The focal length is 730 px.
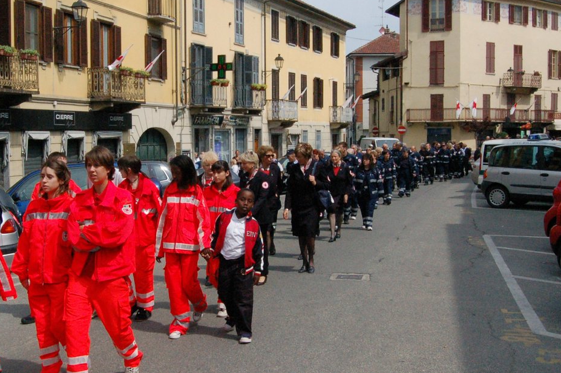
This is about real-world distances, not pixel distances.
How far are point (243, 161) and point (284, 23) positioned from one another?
3288cm

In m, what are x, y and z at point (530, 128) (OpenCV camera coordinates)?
(19.25, -4.48, 58.34)

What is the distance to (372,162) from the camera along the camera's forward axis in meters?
17.6

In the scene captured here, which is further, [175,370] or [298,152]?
[298,152]

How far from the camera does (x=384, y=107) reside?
68.2 meters

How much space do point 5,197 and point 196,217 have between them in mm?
3861

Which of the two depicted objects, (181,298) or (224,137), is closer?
(181,298)

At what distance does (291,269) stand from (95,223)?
616 centimetres

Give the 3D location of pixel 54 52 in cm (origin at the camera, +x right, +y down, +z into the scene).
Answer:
(-699, -414, 2222)

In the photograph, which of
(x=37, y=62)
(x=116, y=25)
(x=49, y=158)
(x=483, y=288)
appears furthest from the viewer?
(x=116, y=25)

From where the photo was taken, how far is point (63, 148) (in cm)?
2266

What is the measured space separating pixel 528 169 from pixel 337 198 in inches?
346

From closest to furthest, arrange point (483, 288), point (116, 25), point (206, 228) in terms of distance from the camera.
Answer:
1. point (206, 228)
2. point (483, 288)
3. point (116, 25)

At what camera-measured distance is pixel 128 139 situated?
88.1 ft

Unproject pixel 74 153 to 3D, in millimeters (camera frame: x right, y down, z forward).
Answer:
(-6831, -1095, 23962)

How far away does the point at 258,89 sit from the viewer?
36.9m

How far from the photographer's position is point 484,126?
194ft

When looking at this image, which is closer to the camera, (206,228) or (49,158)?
(49,158)

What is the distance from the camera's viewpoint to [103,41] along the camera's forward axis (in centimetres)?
2503

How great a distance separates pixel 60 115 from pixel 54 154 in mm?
17289

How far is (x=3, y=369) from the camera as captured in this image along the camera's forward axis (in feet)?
19.8

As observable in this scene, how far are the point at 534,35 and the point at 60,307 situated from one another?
210ft

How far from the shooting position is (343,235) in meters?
15.6
